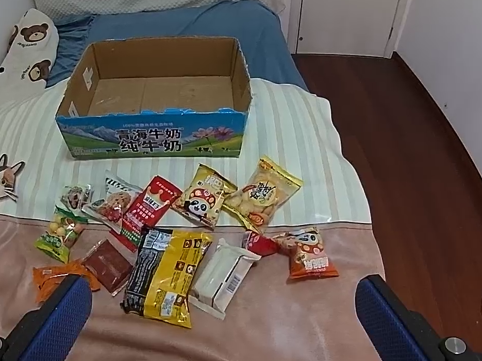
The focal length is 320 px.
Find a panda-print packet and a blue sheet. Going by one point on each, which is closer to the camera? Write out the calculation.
Panda-print packet: at (200, 201), depth ≈ 52.5 cm
Blue sheet: at (249, 22), depth ≈ 164.1 cm
Compare the depths: 52.5 < 164.1
Closer to the camera: panda-print packet
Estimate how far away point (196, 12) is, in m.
1.71
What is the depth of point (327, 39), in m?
2.09
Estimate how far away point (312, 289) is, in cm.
45.0
